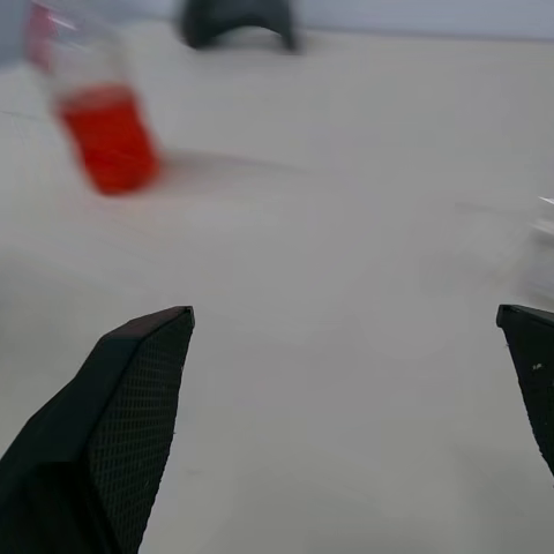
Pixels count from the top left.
[request] To drag a selection box from the center of the red drink to the center of the bottle at (72, 46) in top-origin pixel coordinates, would the y displacement be positive or negative?
[reply] Negative
[request] From which side should air be blown at the red drink to move it toward the photo's middle, right or left?
[reply] Left
[request] Scanning upward from the bottom edge of the image, which of the bottle at (72, 46) or the red drink do you hit last?
[reply] The bottle
